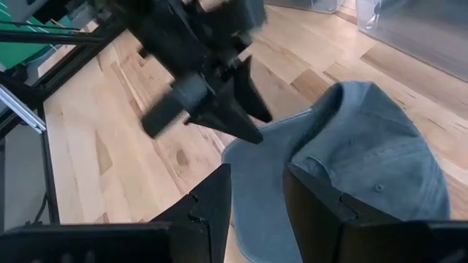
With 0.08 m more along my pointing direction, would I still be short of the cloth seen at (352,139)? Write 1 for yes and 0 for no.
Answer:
1
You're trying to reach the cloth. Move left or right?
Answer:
right
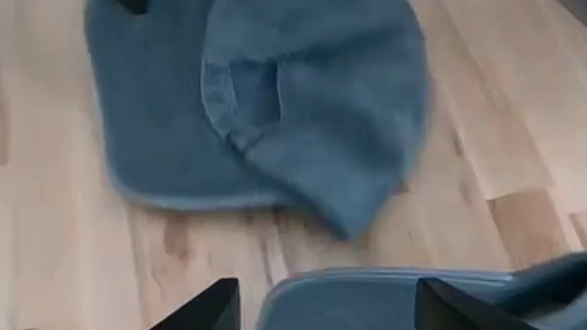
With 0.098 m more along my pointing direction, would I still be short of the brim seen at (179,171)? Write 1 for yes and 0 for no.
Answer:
1
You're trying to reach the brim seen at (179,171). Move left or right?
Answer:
left
